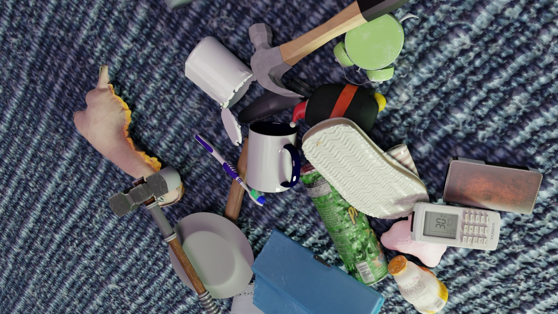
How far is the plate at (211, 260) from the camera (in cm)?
75.9
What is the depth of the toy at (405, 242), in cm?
64.2
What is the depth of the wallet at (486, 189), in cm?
59.8
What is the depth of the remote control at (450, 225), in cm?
60.3
